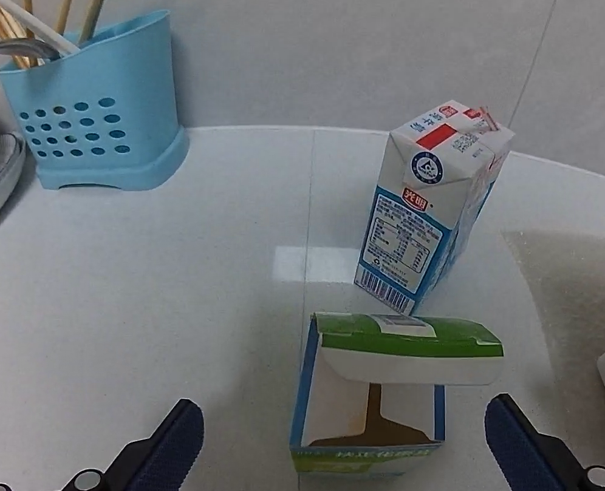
Input: Estimate how far point 446,155 lies from point 499,224 in the physical scene.
Output: around 16.6 centimetres
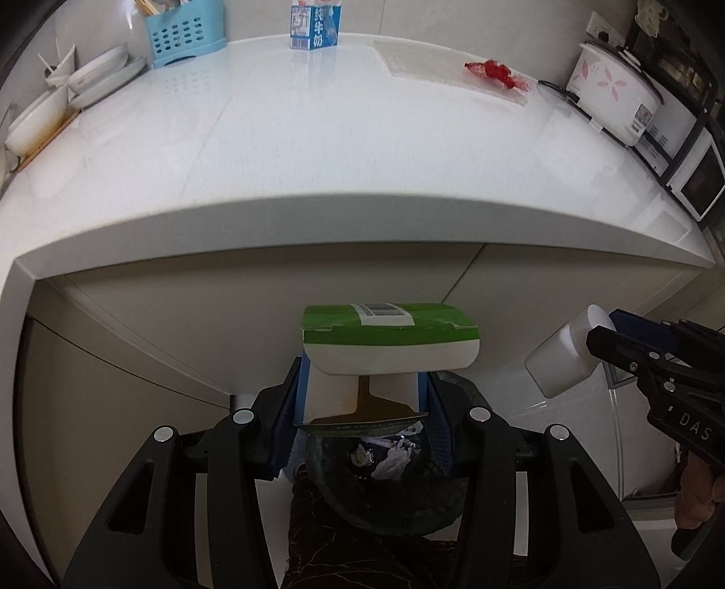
Input: Estimate how far point 178,398 lies from point 265,399 in the physical scene.
Output: around 51.4 centimetres
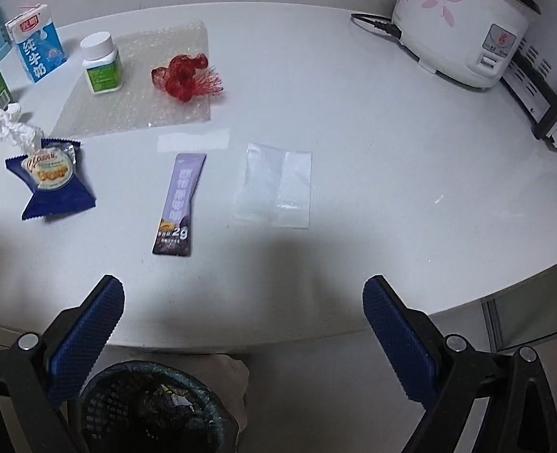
Input: Estimate how far point 359,91 lies from point 333,149 in the physical scene.
Output: around 11.6 centimetres
